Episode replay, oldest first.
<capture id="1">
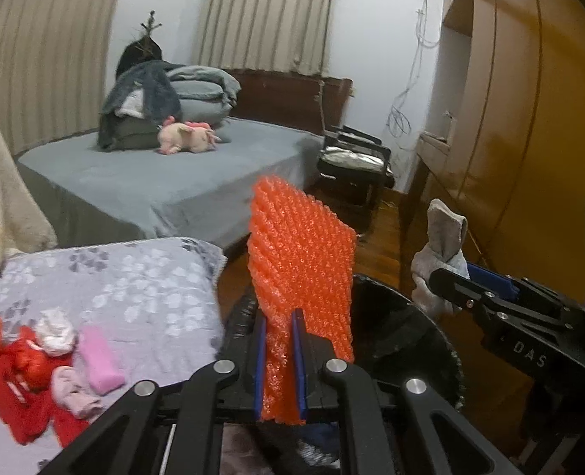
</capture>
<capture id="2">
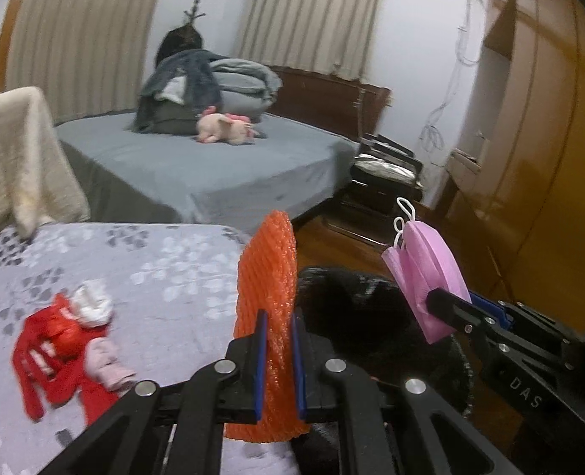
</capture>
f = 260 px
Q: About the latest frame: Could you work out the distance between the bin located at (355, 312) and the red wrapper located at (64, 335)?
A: 1.4 feet
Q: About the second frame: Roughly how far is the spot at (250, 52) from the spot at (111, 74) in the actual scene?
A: 4.9 feet
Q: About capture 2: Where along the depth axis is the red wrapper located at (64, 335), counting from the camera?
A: 0.6 feet
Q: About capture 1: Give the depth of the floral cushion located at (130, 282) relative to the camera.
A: 1.1 feet
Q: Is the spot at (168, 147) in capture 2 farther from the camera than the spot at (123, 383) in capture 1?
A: Yes
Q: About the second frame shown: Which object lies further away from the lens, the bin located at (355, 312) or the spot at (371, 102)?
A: The spot at (371, 102)
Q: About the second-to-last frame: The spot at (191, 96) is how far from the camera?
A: 4.0 feet
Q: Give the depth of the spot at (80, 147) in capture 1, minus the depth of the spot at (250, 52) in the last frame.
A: -3.8 feet
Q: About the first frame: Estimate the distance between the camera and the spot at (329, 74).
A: 6.7 feet
